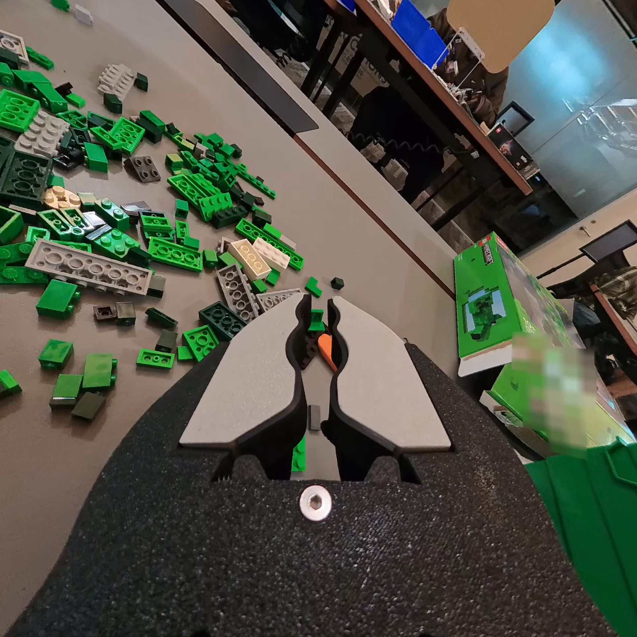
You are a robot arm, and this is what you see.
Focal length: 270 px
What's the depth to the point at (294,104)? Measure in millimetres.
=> 434
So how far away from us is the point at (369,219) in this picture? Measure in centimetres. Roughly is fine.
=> 38
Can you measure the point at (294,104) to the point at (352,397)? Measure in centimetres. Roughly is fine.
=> 52
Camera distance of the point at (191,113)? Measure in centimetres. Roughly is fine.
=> 27
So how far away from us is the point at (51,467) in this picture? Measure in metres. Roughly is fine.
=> 0.10
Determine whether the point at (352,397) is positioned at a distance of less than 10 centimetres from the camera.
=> yes
